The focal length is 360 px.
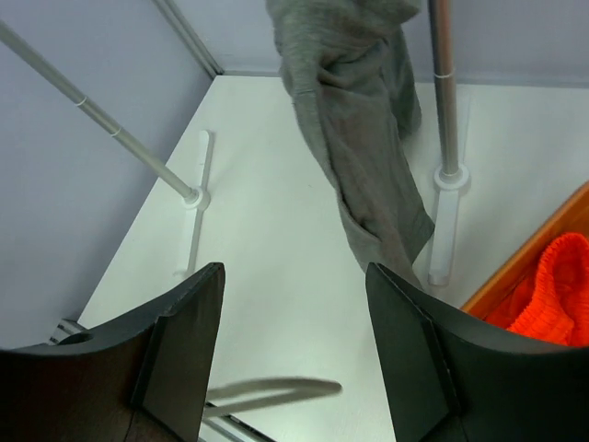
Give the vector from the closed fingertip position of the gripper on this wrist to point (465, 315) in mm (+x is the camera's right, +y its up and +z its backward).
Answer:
(45, -4, 57)

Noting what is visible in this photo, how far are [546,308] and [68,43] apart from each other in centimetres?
87.5

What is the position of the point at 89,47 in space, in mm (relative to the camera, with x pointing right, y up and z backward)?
(-415, 353, -709)

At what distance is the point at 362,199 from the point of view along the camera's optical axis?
11.52 inches

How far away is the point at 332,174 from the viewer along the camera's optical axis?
0.256 metres

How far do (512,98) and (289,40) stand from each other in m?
0.582

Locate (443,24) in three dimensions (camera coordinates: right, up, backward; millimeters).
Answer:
(138, 191, -340)

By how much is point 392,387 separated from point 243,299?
56.5cm

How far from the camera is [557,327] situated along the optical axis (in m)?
0.383

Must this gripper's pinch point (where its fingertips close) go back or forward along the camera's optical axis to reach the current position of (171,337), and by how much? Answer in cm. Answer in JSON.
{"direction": "back", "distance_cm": 6.0}

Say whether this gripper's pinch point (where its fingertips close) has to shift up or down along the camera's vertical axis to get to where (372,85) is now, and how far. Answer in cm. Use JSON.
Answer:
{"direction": "up", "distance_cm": 15.9}

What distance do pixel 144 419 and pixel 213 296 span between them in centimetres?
5.8

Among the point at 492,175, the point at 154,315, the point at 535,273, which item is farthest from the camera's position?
the point at 492,175

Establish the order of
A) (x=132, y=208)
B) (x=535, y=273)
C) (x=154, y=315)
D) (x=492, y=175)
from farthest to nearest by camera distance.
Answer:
(x=132, y=208)
(x=492, y=175)
(x=535, y=273)
(x=154, y=315)

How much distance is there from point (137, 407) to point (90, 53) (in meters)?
0.839

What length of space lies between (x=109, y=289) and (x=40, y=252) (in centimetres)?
15.0

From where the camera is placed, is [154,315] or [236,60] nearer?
[154,315]

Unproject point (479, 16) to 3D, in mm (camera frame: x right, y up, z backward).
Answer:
(295, 340, -581)

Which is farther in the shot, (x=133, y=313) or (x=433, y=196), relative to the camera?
(x=433, y=196)

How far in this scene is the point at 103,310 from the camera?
2.504 ft

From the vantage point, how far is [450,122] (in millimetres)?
465

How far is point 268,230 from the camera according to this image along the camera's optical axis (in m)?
0.701

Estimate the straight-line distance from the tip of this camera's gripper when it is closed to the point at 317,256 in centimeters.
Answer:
49.4

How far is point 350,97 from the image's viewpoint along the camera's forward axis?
0.276 m

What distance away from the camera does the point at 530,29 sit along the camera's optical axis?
0.568 m

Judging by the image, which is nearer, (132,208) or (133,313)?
(133,313)

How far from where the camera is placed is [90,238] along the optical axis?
31.93 inches
